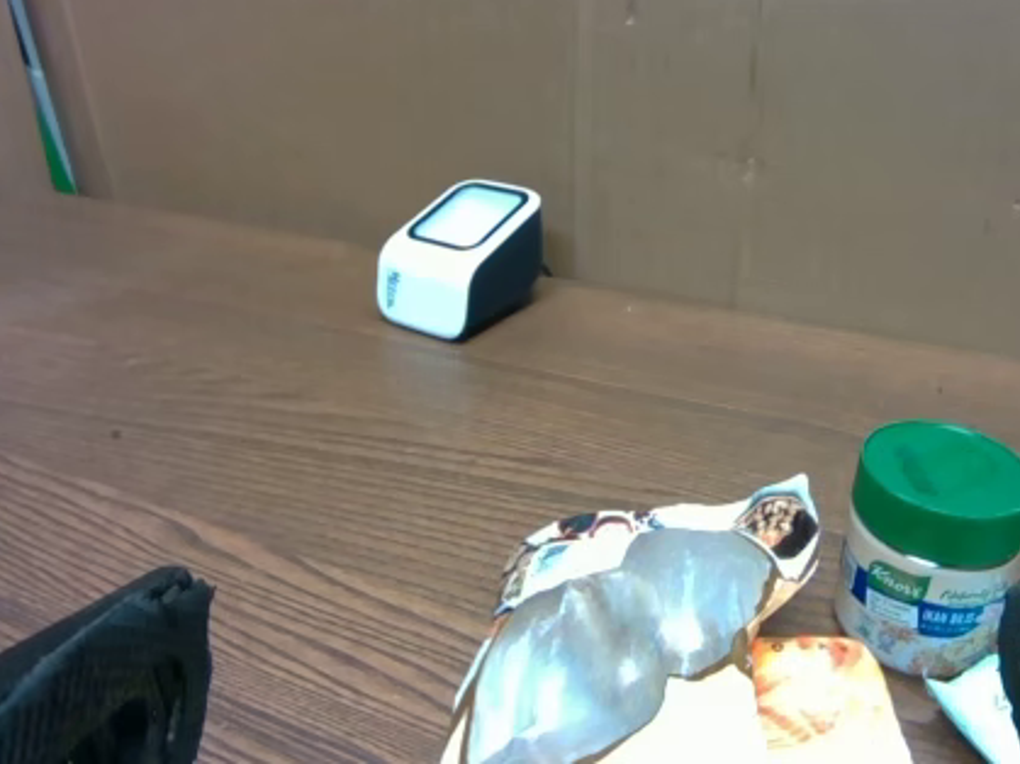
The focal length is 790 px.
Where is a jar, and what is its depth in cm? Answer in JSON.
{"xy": [940, 485], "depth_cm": 29.7}
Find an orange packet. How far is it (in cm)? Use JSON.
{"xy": [821, 694], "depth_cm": 27.7}
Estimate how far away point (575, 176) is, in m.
0.671
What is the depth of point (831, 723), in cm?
26.6
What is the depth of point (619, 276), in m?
0.689
